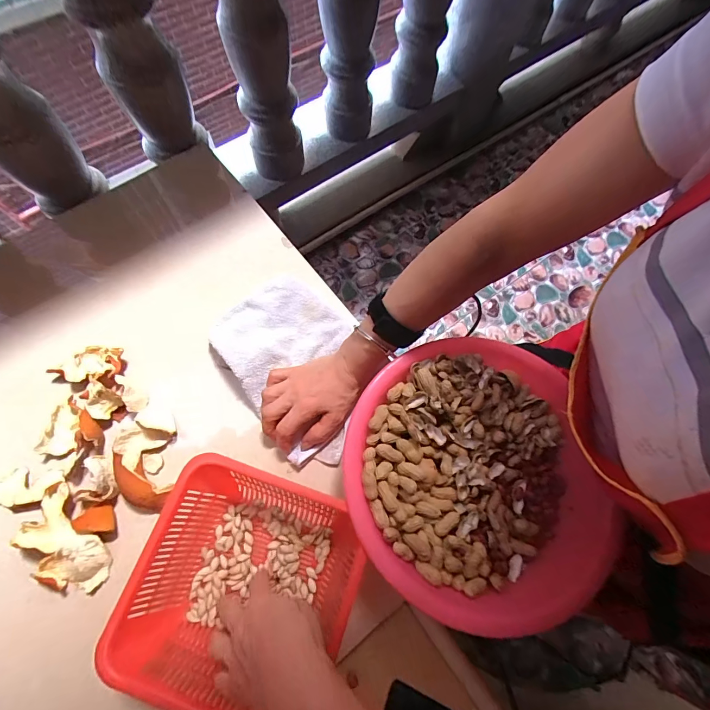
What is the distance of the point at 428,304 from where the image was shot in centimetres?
34.3

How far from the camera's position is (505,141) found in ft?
3.790

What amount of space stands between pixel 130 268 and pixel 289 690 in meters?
0.513

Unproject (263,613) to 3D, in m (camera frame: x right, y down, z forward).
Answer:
(-0.071, 0.200, 0.285)

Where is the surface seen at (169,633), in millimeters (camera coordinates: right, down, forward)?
(-175, 264, 349)

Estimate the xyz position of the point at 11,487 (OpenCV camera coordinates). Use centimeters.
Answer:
(-38.0, 14.7, 40.8)

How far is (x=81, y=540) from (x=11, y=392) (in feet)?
0.791

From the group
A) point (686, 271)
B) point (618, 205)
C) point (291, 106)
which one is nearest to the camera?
point (686, 271)

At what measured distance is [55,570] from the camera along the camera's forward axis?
375 millimetres

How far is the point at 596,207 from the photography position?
0.838 ft

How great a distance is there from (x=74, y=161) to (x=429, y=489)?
672 millimetres

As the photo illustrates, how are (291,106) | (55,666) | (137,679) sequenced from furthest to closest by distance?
1. (291,106)
2. (55,666)
3. (137,679)

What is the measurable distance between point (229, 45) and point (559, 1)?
93.6 cm

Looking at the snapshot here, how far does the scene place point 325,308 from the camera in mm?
486

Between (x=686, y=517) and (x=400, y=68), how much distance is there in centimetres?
102.7

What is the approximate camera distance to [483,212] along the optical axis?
29.5 cm

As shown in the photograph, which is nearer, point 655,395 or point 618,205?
point 655,395

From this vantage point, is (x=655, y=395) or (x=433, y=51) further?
(x=433, y=51)

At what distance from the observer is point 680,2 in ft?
4.401

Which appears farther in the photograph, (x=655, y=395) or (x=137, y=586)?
(x=137, y=586)

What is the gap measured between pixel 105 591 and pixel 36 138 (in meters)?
0.561

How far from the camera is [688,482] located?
18.4cm

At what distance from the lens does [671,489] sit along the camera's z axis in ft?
0.635
